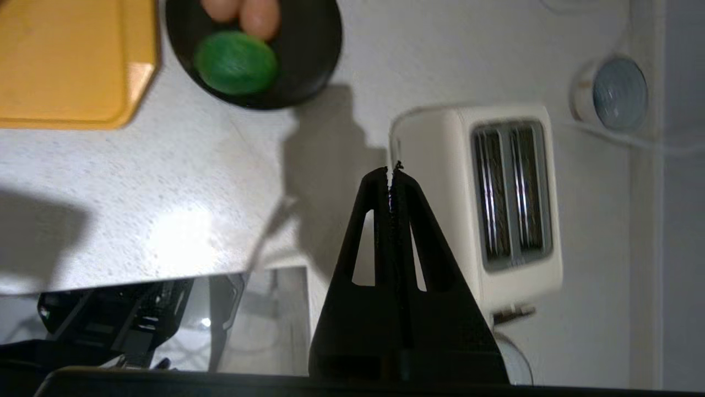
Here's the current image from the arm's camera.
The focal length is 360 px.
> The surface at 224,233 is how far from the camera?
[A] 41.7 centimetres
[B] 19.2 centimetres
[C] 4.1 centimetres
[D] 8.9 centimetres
A
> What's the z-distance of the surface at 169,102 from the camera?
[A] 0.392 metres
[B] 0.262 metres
A
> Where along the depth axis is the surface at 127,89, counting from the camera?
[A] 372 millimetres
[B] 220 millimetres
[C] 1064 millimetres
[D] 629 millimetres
A
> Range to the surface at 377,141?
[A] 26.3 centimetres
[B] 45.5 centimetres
B
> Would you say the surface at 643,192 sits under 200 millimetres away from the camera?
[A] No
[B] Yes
A
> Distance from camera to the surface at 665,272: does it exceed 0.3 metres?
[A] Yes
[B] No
A
